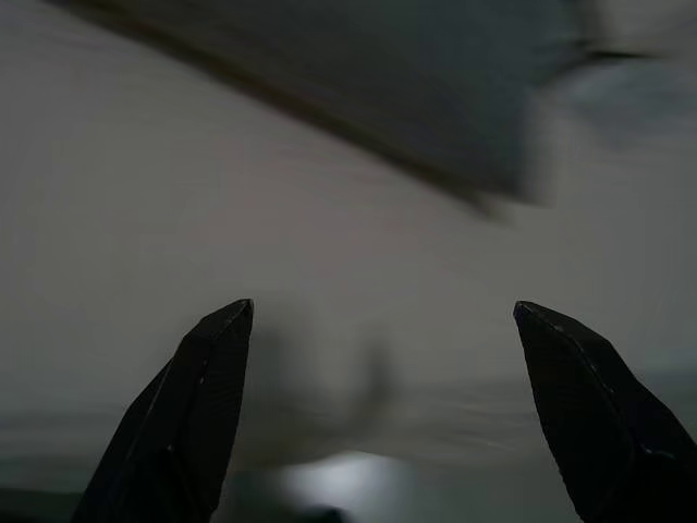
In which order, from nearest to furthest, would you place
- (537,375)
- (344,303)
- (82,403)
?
(537,375) < (82,403) < (344,303)

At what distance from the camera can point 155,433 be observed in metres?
0.068

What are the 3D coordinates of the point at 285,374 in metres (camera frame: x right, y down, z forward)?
(-0.033, 0.065, 0.243)

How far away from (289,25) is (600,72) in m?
0.352

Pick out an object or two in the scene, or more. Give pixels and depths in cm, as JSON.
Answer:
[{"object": "grey pillow", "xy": [415, 76], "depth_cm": 24.1}]

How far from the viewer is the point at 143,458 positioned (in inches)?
2.52

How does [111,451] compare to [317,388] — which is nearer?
[111,451]

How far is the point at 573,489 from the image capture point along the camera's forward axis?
82mm

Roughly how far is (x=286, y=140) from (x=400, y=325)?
0.148 m

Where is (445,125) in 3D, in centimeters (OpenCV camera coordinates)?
(5.8, -7.6, 25.2)

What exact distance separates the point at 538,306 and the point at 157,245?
0.215 m

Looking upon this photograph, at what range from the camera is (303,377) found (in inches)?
9.66

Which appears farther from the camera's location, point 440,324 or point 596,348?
point 440,324

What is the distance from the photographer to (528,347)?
106mm

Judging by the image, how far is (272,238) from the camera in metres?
0.270

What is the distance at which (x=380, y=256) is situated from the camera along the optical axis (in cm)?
28.1

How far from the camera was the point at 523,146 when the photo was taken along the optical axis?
254mm

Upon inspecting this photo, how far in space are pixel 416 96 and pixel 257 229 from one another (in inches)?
4.82
